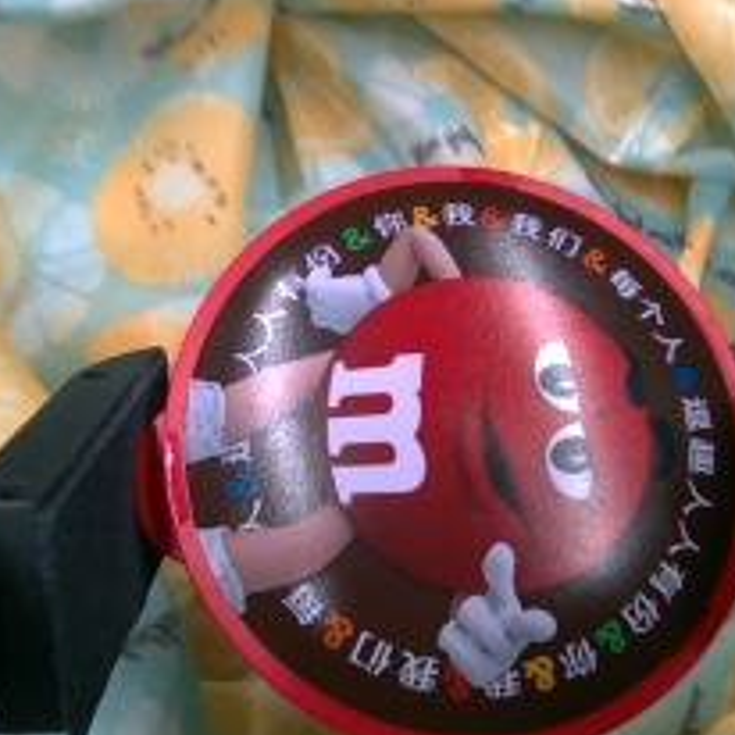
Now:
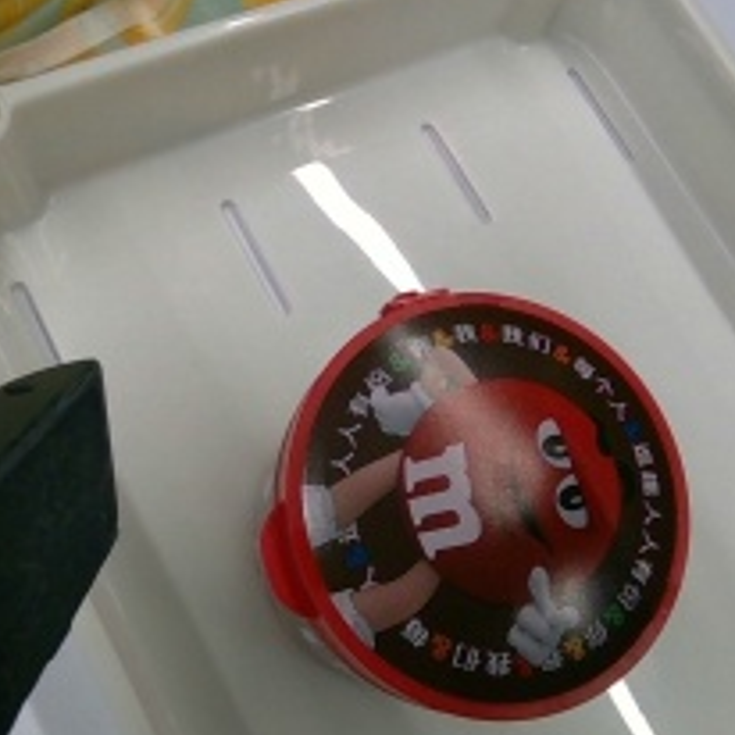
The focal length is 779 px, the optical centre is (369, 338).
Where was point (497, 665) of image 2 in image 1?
moved
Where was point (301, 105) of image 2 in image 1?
out of view
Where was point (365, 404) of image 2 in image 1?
moved
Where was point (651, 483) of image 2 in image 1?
moved
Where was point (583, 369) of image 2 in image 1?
moved
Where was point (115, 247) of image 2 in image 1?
out of view
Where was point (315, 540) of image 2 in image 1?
moved
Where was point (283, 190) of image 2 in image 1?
out of view
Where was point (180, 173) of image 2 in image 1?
out of view
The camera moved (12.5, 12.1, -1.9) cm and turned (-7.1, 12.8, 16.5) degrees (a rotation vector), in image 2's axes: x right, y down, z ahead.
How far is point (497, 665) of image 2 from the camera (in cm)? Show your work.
In image 1: it moved, so can't triangulate
Estimated depth ≈ 10.9 cm
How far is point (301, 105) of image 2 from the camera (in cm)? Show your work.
In image 1: out of view, so can't triangulate
Estimated depth ≈ 21.9 cm
